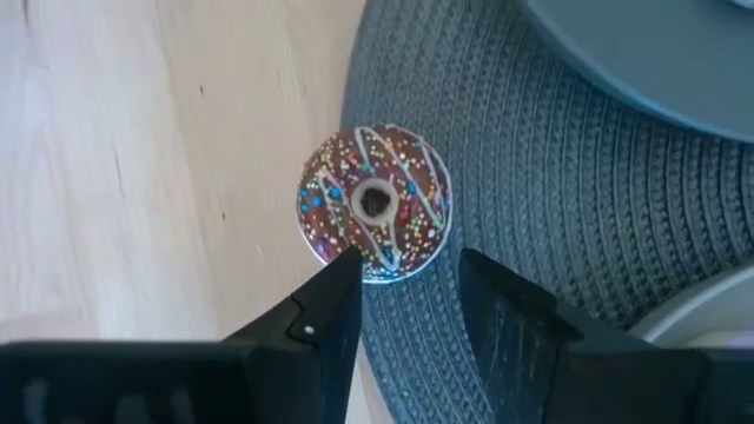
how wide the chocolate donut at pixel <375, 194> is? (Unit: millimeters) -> My estimate is 46 millimeters.
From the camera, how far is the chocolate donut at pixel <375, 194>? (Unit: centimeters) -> The chocolate donut at pixel <375, 194> sits about 11.1 centimeters away.
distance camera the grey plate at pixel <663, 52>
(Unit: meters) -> 0.115 meters from the camera.
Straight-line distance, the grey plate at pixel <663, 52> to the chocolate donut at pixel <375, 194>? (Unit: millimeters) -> It comes to 97 millimeters.
